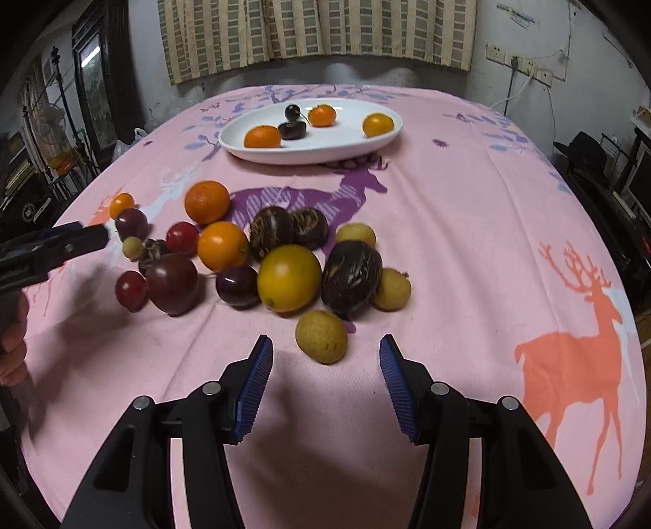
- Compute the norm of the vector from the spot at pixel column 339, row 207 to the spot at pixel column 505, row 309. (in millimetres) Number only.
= 158
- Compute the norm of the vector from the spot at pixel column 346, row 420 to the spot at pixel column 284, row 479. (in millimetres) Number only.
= 46
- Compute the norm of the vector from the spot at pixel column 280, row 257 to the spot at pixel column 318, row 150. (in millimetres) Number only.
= 142
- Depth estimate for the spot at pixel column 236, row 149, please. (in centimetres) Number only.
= 23.7
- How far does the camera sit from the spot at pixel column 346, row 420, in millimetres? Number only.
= 112
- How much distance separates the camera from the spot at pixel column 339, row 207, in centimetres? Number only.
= 21.4
